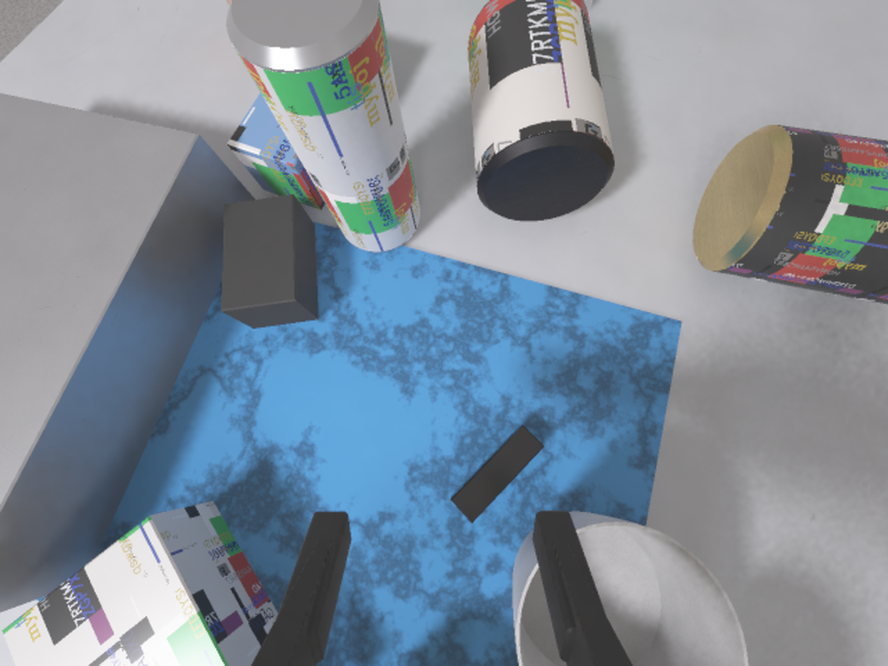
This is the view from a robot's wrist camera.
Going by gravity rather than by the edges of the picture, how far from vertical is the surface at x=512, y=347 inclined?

90 deg.

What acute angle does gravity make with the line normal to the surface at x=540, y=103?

10 deg.

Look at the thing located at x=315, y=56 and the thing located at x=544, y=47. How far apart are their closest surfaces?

35mm.

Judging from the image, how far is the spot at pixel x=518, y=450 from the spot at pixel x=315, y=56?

185mm.

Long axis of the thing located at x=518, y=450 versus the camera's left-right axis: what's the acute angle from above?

44 deg.

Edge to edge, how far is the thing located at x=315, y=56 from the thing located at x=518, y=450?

131mm.

